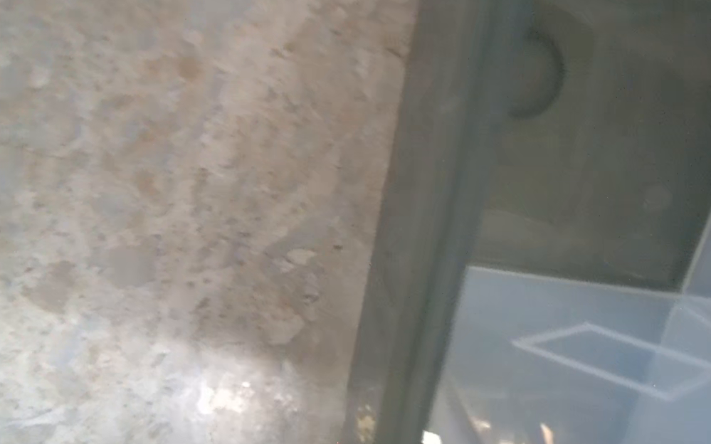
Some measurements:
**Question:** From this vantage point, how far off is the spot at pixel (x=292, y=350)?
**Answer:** roughly 4.3 inches

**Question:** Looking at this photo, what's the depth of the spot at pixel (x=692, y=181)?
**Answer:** roughly 4.4 inches

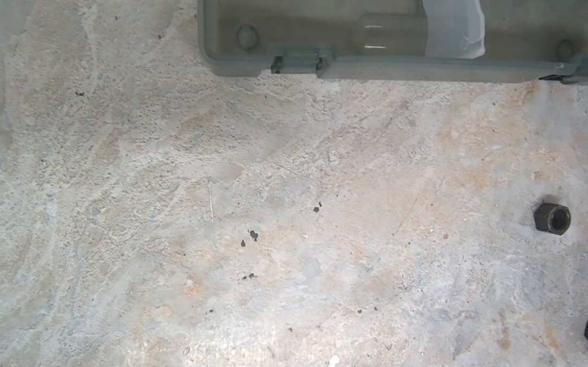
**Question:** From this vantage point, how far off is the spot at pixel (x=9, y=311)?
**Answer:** roughly 8.2 inches

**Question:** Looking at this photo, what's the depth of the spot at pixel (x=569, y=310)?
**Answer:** roughly 11.6 inches

